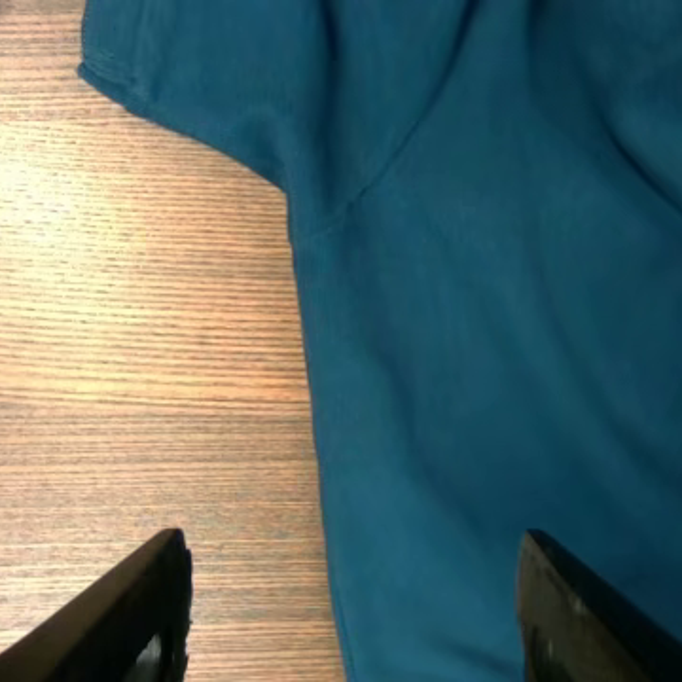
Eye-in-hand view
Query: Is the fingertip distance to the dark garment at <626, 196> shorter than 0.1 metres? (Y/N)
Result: N
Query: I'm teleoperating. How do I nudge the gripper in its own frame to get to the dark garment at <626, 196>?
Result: 0.096 metres right, 0.022 metres up and 0.151 metres forward
